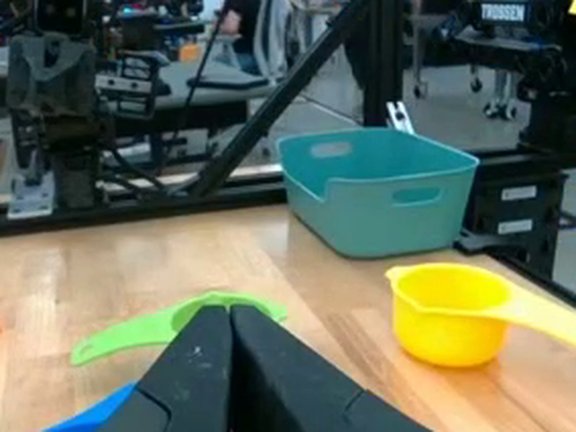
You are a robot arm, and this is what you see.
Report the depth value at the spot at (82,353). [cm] It's about 42.1 cm away.
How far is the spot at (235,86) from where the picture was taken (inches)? Looks like 48.1 in.
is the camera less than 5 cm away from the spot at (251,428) No.
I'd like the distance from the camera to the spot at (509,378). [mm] I'd say 447 mm.
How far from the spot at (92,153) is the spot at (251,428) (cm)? 68.3 cm
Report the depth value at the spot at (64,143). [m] About 0.709 m from the camera.
